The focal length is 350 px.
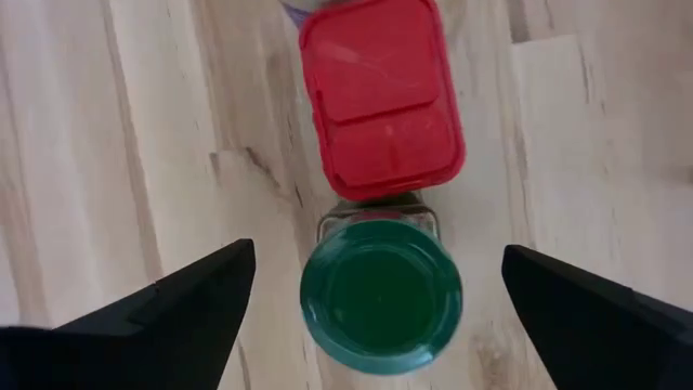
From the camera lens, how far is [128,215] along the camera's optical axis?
21.7 centimetres

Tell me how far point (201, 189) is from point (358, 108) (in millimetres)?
134

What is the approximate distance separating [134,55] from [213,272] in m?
0.190

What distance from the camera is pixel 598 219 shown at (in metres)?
0.189

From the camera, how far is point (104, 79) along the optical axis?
0.211m

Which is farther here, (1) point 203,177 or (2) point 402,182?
(1) point 203,177

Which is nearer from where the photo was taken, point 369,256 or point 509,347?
point 369,256

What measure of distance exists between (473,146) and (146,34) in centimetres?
20.1

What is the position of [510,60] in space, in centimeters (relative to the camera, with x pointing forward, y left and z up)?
(18.7, -8.7, 7.4)

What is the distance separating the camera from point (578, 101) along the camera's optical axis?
0.185m

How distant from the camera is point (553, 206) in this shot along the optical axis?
191 millimetres

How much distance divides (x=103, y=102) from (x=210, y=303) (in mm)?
197

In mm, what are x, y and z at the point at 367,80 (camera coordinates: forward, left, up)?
(114, -7, 39)

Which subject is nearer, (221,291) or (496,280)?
(221,291)

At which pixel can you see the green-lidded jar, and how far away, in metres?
[381, 295], 0.094 metres

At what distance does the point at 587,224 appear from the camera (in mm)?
190

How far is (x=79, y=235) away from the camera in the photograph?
0.222m

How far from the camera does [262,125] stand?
204 mm
